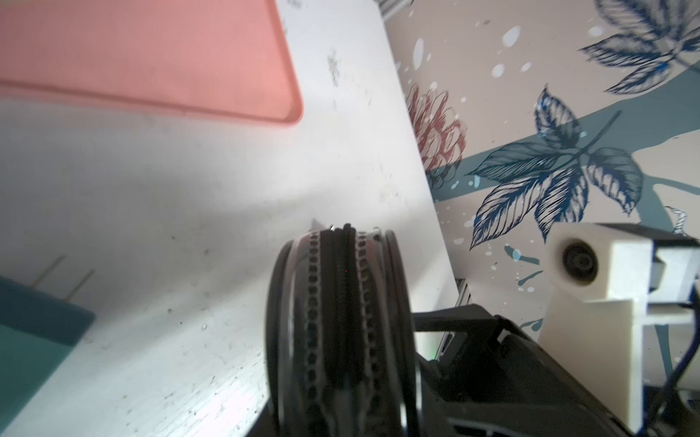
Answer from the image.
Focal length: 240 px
The image puts the point at (116, 57) at a depth of 15.9 cm.
The point at (275, 15) lies at roughly 27.7 cm from the camera.
Out of the point at (423, 107) and the point at (77, 104), closest to the camera is the point at (77, 104).
